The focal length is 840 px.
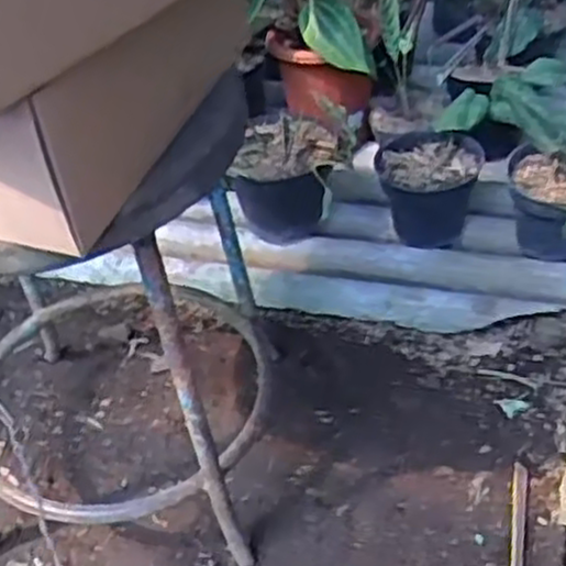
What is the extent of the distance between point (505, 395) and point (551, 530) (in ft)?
0.580

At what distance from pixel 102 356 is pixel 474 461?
441 mm

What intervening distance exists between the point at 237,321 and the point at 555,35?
674mm

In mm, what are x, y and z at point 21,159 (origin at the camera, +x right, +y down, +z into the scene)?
(-133, -61, 441)

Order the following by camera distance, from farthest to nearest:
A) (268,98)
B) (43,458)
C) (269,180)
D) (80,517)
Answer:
(268,98) > (269,180) > (43,458) > (80,517)

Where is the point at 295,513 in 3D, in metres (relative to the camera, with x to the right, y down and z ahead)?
(0.012, 0.224, 0.799)

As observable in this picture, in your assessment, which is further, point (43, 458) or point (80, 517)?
point (43, 458)

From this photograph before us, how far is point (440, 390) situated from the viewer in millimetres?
910

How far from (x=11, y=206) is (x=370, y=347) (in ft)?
1.849

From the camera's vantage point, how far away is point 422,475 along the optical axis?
2.732ft

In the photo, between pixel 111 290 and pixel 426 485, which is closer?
pixel 426 485

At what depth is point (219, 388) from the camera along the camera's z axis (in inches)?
36.44

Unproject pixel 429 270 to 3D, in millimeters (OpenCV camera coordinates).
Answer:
(176, -13, 1017)

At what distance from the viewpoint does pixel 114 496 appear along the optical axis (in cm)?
83.4

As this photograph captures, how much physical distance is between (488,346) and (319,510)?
284mm

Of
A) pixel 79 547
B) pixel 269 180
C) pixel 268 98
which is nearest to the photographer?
pixel 79 547

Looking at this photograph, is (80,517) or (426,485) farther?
(426,485)

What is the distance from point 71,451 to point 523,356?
503mm

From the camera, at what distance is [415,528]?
2.587ft

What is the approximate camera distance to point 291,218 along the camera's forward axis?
1.034 m

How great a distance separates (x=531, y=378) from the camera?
0.902 meters

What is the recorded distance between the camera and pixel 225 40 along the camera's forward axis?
56.9cm

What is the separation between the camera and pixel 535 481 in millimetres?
802
